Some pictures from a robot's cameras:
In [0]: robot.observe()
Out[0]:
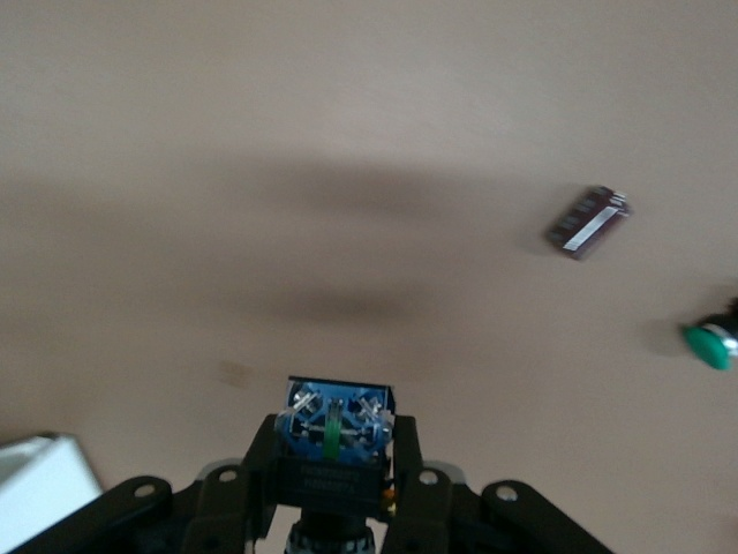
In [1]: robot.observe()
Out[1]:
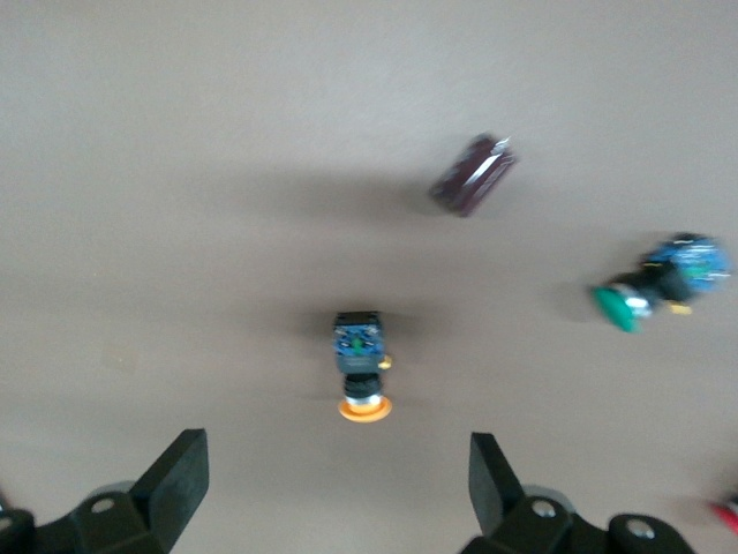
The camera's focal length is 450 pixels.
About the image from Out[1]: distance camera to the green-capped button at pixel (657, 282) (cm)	30.5
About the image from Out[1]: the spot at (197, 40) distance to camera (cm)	29.8
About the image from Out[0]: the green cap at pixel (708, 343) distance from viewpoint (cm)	34.1
